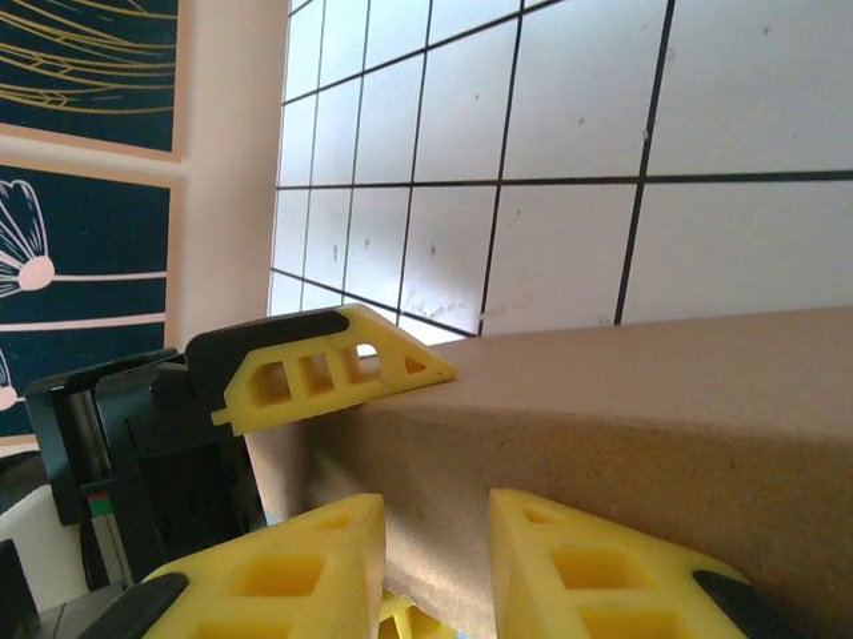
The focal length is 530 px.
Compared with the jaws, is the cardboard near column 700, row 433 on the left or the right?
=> The cardboard near column 700, row 433? right.
